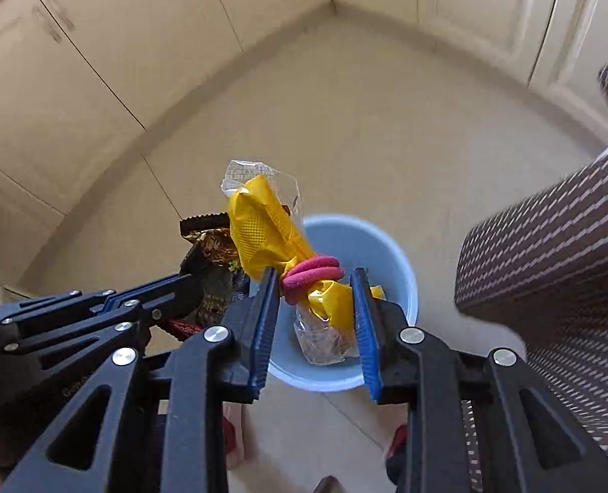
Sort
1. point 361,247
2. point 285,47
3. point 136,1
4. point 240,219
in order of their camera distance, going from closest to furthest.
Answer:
point 240,219 < point 361,247 < point 136,1 < point 285,47

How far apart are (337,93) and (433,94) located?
29.0 cm

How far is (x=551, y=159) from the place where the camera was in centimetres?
62.0

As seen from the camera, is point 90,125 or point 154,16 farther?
point 90,125

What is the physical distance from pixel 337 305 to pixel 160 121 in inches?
38.94

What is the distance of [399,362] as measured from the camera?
76mm

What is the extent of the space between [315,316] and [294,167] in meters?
0.72

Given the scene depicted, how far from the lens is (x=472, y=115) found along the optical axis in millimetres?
717

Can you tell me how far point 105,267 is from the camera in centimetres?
84.1

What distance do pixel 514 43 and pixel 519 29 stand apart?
0.05 metres

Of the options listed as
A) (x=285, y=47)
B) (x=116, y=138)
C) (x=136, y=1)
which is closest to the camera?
(x=136, y=1)

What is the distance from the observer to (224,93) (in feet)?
3.14

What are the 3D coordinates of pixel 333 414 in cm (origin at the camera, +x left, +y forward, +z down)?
(-5.8, 58.7, 36.0)

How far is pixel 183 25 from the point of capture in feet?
2.21

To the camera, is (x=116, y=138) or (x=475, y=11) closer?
(x=475, y=11)

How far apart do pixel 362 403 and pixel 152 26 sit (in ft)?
3.48

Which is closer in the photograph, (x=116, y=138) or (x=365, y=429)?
(x=365, y=429)

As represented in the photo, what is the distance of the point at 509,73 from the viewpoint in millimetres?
630

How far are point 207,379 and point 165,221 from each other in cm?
86.0

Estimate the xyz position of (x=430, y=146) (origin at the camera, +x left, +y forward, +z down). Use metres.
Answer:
(-0.325, 0.720, -0.249)

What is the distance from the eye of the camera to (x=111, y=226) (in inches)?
34.92

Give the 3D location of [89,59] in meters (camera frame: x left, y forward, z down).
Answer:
(0.576, 0.559, -0.458)

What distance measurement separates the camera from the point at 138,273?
0.80 meters
